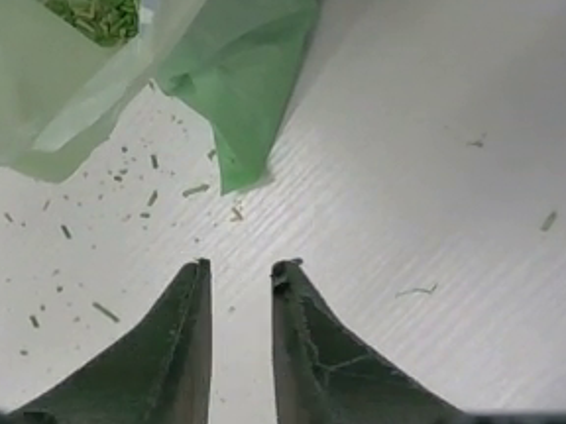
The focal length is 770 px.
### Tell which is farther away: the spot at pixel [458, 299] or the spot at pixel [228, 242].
The spot at pixel [228, 242]

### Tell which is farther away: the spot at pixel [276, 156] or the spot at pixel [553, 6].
The spot at pixel [276, 156]

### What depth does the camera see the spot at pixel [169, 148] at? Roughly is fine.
337 mm

